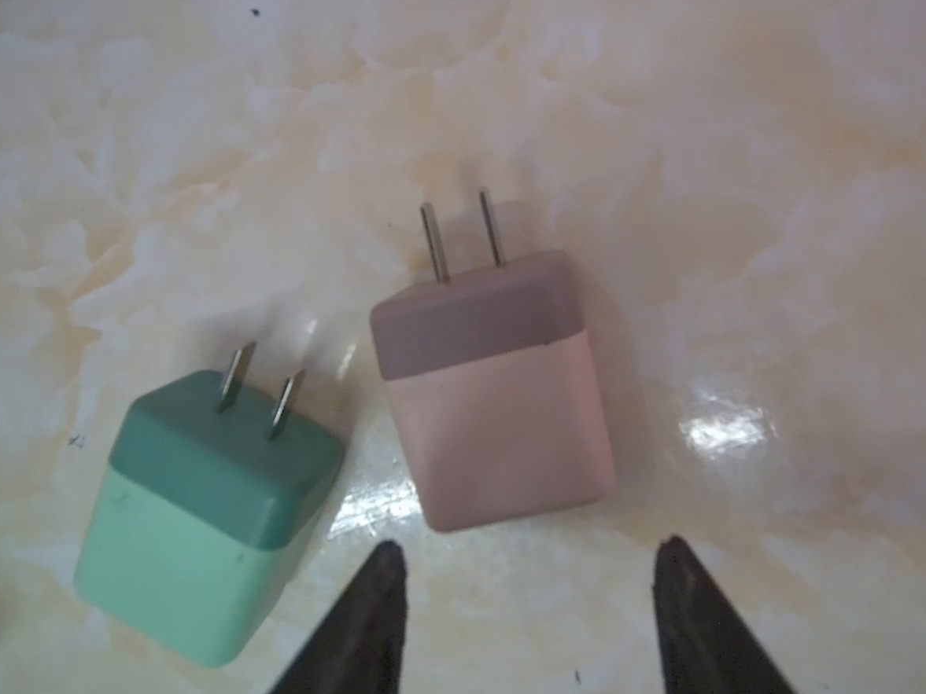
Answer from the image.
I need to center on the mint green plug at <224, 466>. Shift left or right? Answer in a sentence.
I'm going with left.
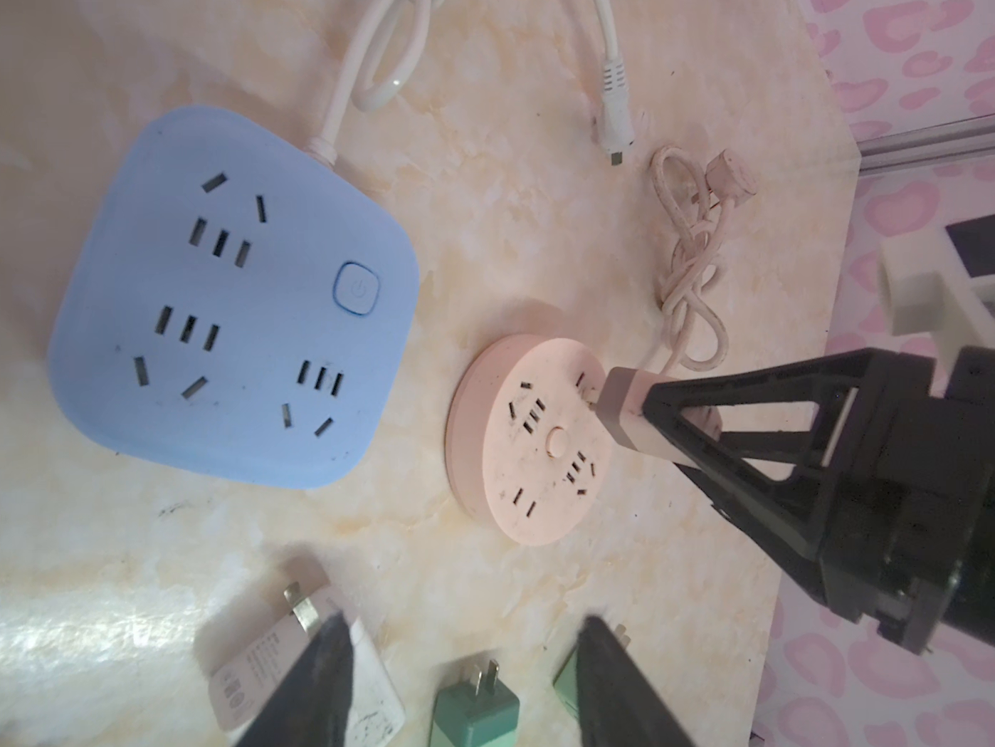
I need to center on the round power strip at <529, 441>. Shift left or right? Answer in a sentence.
I'm going with right.
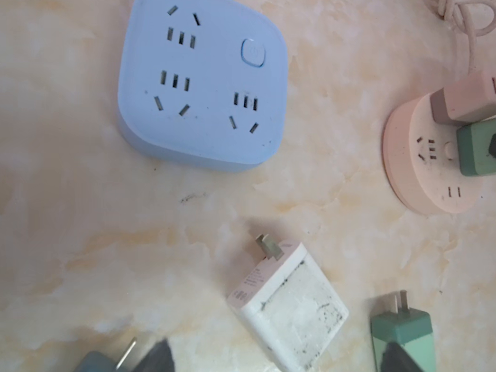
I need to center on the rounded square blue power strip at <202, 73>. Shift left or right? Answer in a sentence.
I'm going with left.
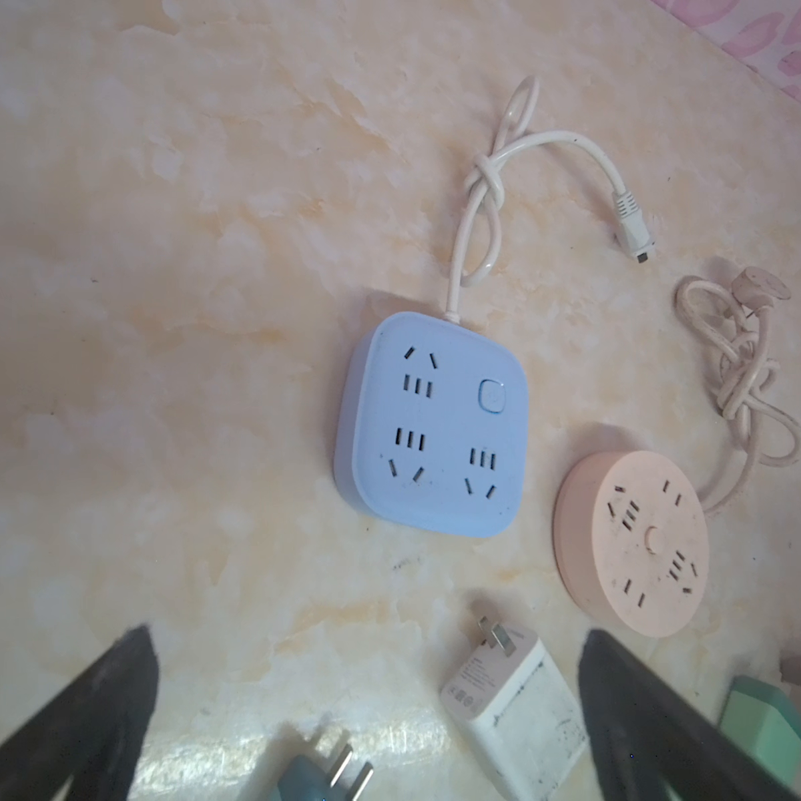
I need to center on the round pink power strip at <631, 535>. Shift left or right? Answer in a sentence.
I'm going with right.
